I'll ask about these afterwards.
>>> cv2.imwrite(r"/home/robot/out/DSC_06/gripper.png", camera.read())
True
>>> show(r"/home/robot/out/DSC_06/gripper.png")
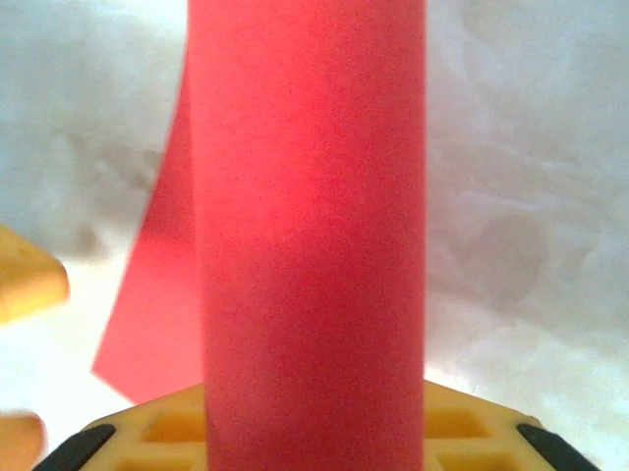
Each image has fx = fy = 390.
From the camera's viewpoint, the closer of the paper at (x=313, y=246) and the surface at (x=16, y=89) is the paper at (x=313, y=246).
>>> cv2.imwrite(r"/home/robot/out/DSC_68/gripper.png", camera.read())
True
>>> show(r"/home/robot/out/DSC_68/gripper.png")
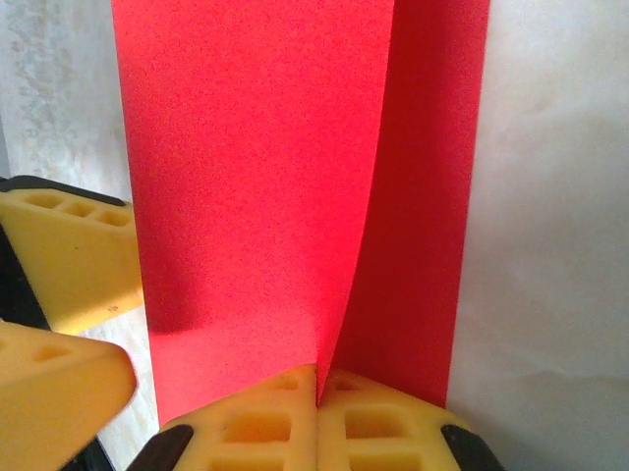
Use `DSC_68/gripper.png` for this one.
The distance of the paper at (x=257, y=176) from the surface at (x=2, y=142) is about 61.9 cm.
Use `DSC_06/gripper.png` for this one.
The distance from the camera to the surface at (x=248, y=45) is 4.3 cm.
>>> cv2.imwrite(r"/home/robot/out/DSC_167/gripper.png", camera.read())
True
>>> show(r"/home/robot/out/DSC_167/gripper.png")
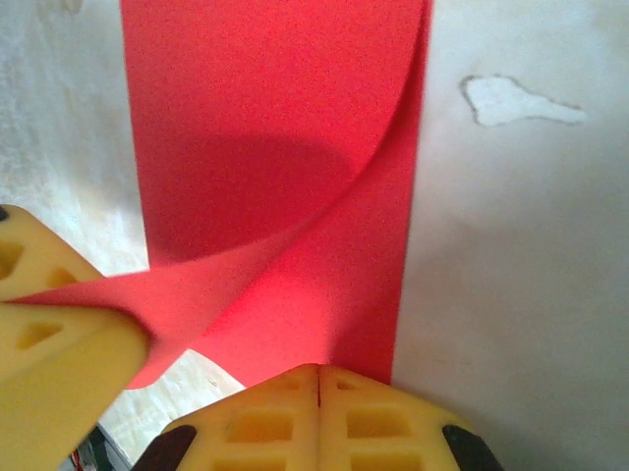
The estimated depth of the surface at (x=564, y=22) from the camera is 4.8 cm.
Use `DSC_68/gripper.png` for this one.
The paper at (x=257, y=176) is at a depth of 9.4 cm.
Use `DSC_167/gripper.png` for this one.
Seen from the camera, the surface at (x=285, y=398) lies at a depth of 7.4 cm.
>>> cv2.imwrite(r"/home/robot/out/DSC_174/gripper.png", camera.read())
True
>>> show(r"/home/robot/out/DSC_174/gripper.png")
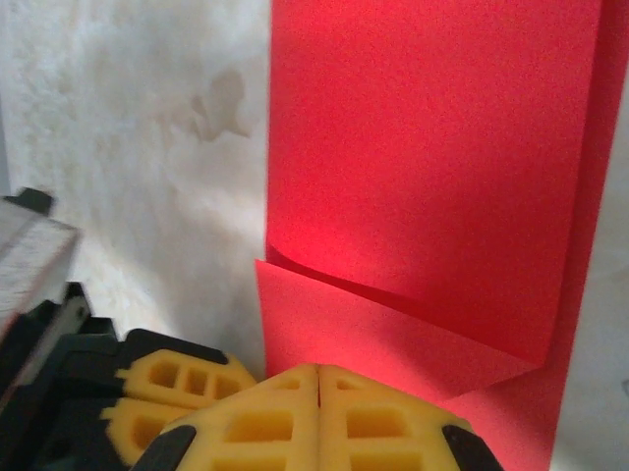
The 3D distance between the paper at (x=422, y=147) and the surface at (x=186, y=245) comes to 13.3 cm.
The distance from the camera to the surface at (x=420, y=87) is 9.7 cm.
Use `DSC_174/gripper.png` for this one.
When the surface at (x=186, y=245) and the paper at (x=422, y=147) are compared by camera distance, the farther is the surface at (x=186, y=245).
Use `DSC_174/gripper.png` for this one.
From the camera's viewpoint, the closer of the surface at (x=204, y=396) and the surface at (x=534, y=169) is the surface at (x=534, y=169).
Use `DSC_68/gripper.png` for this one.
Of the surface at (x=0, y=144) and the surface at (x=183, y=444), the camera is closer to the surface at (x=183, y=444).
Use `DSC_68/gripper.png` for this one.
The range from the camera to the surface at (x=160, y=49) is 10.0 cm.
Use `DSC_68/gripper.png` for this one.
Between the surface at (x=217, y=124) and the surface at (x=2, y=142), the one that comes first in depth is the surface at (x=217, y=124).
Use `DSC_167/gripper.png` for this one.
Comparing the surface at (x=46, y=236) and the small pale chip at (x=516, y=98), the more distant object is the surface at (x=46, y=236).
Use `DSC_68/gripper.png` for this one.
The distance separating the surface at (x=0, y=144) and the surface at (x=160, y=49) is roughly 59.5 cm.
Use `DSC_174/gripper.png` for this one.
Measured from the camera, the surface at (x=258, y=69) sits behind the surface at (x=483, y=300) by 4.7 cm.
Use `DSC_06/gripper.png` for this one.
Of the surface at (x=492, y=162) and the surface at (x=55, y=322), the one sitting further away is the surface at (x=55, y=322).
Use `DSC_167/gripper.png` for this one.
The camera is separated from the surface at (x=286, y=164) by 8.8 cm.
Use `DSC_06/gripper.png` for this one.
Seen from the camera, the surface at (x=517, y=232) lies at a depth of 10.9 cm.
